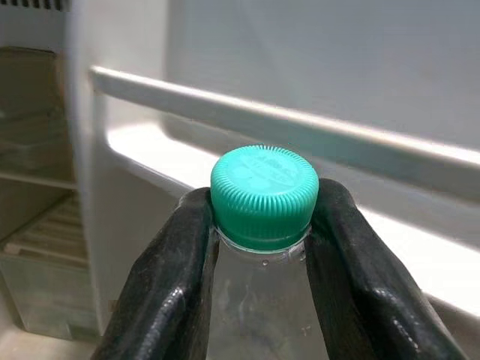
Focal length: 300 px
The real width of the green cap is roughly 2.7 cm.
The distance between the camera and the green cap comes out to 7.4 cm.
